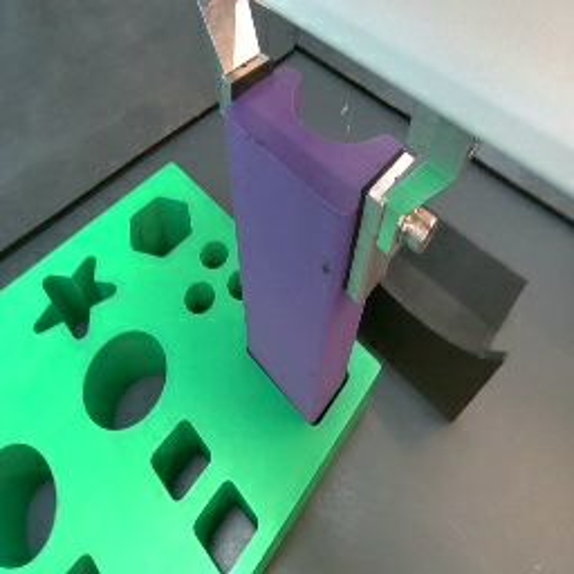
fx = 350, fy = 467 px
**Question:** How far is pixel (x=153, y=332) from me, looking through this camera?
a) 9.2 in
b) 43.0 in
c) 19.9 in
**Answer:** a)

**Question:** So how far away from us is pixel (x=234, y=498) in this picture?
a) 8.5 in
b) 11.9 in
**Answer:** a)

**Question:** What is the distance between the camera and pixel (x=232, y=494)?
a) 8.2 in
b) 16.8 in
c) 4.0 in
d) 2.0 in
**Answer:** a)

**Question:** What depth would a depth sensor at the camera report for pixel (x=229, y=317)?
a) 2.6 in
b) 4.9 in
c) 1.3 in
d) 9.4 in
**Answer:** d)

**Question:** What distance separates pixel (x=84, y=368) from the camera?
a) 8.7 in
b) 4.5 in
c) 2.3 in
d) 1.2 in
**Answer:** a)

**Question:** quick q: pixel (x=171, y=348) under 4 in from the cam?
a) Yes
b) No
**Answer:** b)

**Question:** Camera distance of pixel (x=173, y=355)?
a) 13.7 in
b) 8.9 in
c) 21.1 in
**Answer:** b)

